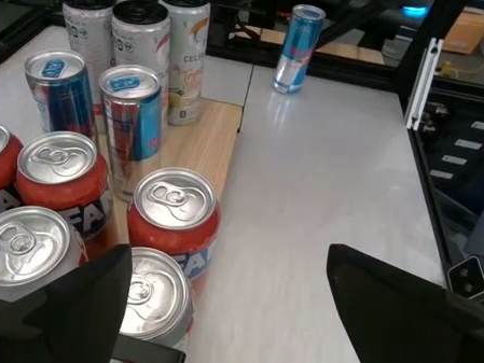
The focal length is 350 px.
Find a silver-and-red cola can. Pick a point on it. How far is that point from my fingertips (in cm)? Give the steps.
Where the fingertips would meet: pixel (227, 258), depth: about 11.0 cm
Silver-and-red cola can: pixel (174, 211), depth: about 22.3 cm
Ahead = object depth - fingertip depth = 22.3 - 11.0 = 11.3 cm
Right of the fingertips: about -2.3 cm
Down from the fingertips: about -1.0 cm
Distance = sqrt(ahead^2 + right^2 + down^2) = sqrt(11.3^2 + (-2.3)^2 + (-1.0)^2) = 11.6 cm
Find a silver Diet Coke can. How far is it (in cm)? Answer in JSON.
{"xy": [160, 310], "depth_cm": 18.2}
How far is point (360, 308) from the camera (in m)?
0.087
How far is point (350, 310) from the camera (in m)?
0.091
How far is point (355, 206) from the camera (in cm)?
46.6
